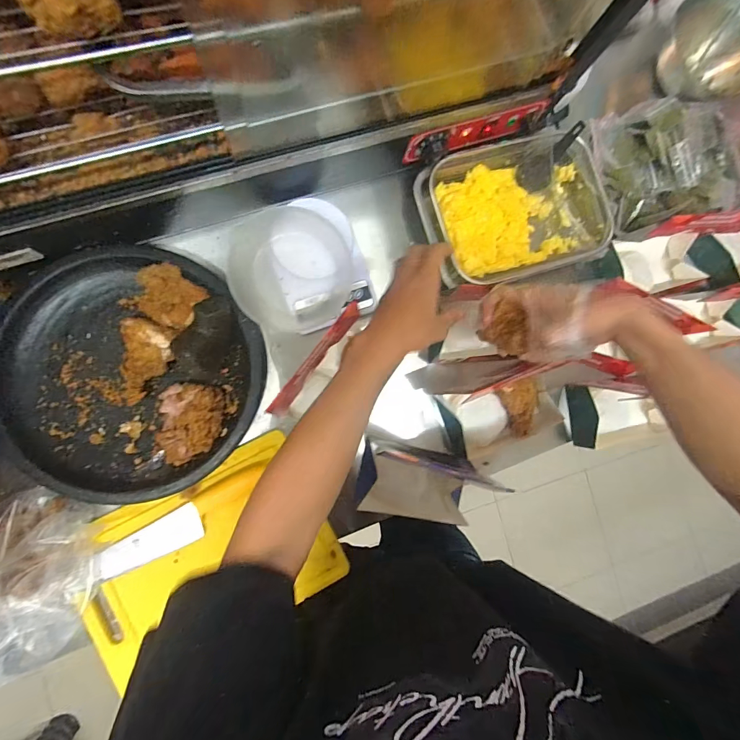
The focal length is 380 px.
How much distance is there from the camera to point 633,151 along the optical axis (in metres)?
0.67

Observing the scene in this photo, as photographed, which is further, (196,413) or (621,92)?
(621,92)

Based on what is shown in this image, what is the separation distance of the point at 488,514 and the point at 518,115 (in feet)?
4.13

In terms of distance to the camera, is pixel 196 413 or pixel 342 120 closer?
pixel 196 413

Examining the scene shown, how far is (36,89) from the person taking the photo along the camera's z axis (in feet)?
1.33

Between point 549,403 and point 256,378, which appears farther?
point 549,403

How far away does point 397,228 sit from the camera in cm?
68.0

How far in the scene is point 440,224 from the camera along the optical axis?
595 mm

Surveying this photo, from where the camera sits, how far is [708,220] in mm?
557

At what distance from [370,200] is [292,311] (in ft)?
0.81

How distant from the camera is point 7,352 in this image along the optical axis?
509 millimetres

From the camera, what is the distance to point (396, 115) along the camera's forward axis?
593 mm

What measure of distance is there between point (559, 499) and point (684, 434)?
4.063 feet

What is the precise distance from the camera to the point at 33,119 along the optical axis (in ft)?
1.38

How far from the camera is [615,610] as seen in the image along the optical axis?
4.269 feet

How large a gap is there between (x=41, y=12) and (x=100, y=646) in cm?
69.2

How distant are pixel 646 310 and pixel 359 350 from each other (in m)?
0.27

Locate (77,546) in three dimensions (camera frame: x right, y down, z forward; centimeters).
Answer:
(-38.3, 23.1, 49.8)

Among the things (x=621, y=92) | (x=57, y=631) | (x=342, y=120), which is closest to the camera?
(x=57, y=631)

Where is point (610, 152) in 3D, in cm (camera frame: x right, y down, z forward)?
(40.6, -36.7, 64.1)

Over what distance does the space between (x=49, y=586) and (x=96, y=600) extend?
0.06 meters

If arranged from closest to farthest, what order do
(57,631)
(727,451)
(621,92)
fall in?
(727,451), (57,631), (621,92)

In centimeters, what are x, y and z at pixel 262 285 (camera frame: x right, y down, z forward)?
(-16.6, -13.1, 58.8)
